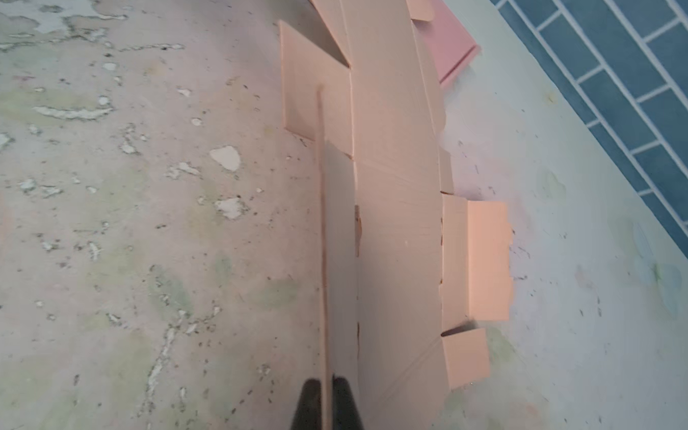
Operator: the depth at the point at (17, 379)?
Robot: ~15.9 centimetres
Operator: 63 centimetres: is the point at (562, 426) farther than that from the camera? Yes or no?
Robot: no
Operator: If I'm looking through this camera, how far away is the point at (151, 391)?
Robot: ~18.4 centimetres
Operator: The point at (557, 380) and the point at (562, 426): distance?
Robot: ~3.5 centimetres
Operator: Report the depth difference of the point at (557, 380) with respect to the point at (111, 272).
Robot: ~14.6 centimetres
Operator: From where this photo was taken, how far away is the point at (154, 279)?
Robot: ~19.9 centimetres
